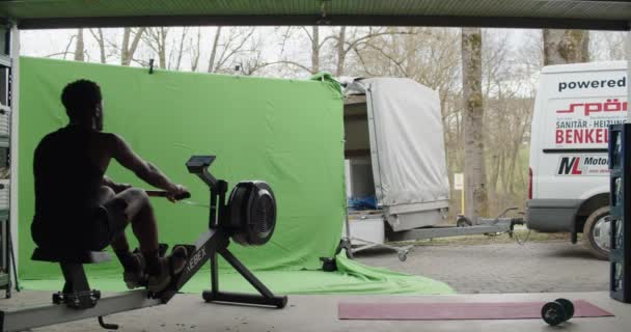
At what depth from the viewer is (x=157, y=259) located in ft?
13.0

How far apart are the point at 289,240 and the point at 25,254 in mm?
2766

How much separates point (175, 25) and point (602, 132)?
19.2 ft

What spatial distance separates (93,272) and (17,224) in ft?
3.01

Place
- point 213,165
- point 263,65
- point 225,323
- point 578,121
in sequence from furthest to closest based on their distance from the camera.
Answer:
point 263,65
point 578,121
point 213,165
point 225,323

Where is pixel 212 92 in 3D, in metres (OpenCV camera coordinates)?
(-1.17, -0.83, 6.88)

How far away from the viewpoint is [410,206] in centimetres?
920

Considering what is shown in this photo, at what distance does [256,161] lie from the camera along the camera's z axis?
23.1 ft

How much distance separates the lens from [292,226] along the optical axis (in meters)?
7.13

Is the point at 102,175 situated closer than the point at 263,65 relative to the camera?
Yes

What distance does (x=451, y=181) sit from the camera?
1138 inches

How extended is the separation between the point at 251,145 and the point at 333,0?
8.81 ft

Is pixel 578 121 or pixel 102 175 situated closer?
pixel 102 175

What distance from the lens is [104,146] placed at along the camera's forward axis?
139 inches

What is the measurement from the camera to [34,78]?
20.1ft

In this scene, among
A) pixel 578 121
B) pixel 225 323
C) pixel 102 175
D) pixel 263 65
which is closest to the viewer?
pixel 102 175

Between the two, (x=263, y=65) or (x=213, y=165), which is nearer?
(x=213, y=165)

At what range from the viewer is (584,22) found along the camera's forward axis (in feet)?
17.1

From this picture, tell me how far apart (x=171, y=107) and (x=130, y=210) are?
3200 millimetres

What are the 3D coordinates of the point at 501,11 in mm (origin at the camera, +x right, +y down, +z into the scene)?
(1518, -1256, 4961)

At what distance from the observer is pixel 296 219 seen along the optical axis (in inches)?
282

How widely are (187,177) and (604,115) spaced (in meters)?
5.47

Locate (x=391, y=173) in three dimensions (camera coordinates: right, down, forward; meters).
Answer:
(1.11, 0.11, 8.84)
